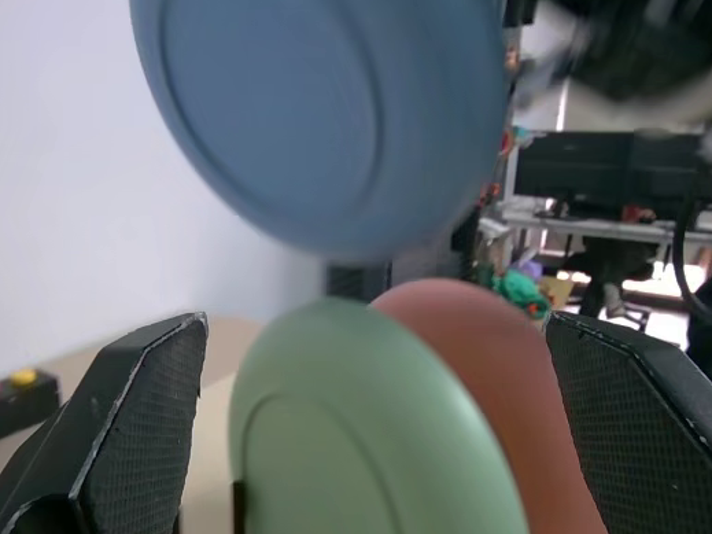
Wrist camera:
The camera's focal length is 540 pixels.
how far away is the green plate at x=376, y=467 from the point at x=268, y=471
approx. 8.9 centimetres
What is the true 3D distance from the point at x=334, y=313 to the point at x=501, y=474?
approx. 9.2 centimetres
What's the camera's distance to the green plate at x=376, y=467?
approx. 21.5 centimetres
quick check: the point at x=268, y=471 or the point at x=443, y=390 closer to cam?
the point at x=443, y=390
Depth estimate for the point at x=331, y=409, please.
approx. 23.3 centimetres
Any idea how far the point at x=331, y=409 is from the point at x=663, y=453?
approx. 17.5 centimetres
What's the distance to the point at x=501, y=474 from the camera position?
approx. 20.0 centimetres
From where the camera stands, is the point at x=663, y=453 or the point at x=334, y=313 closer?
the point at x=663, y=453
